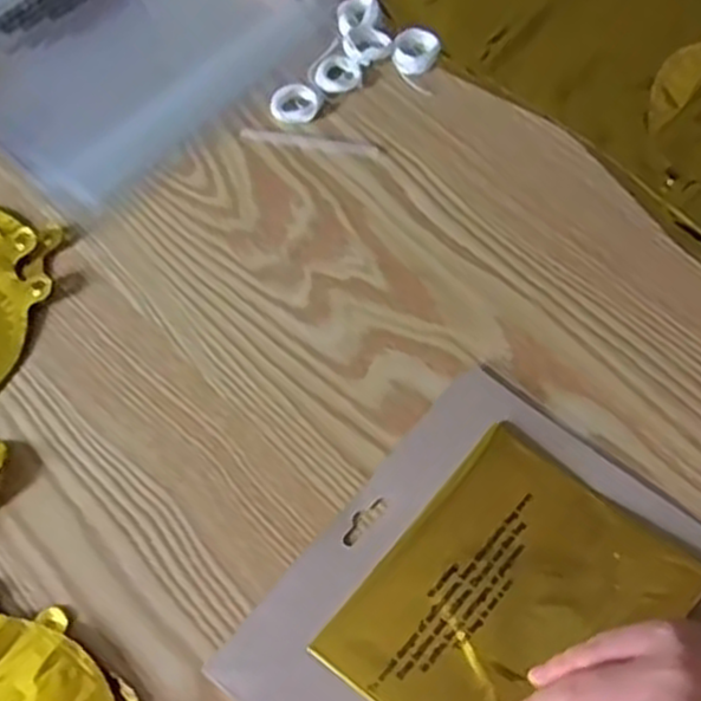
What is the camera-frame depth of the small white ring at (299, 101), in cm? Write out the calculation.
Opposite edges: (269, 103), (323, 103)
Actual size across the line of sight: about 3.1 cm
Apparent size = 323 - 269 = 54 px
Focal length: about 880 px
Depth = focal length * actual size / apparent size = 880 * 3.1 / 54 = 50.5 cm
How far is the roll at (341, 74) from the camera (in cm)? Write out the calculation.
Opposite edges: (313, 74), (363, 74)
Actual size across the line of sight: about 2.9 cm
Apparent size = 363 - 313 = 50 px
Depth = focal length * actual size / apparent size = 880 * 2.9 / 50 = 51.0 cm
